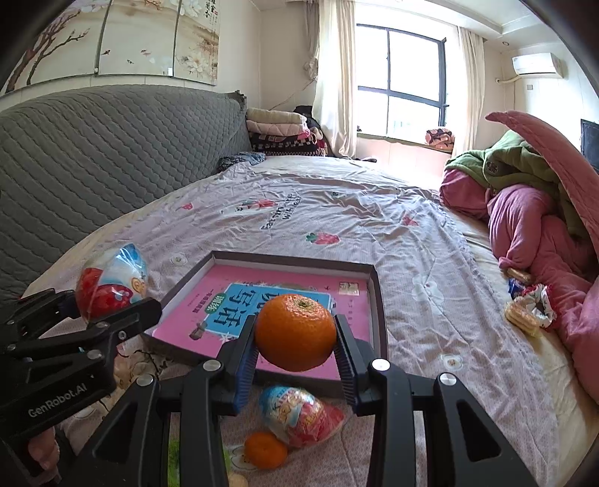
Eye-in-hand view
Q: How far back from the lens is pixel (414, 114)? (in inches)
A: I'd say 102.1 inches.
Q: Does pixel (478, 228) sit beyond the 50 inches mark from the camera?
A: no
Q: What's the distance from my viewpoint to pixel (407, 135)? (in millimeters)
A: It's 2664 millimeters away.
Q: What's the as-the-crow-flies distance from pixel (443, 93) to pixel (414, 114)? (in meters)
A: I'd say 0.670 meters.
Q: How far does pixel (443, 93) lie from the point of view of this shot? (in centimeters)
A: Approximately 222.8 centimeters.
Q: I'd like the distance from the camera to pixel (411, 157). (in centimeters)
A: Pixel (411, 157) sits about 242.7 centimeters away.
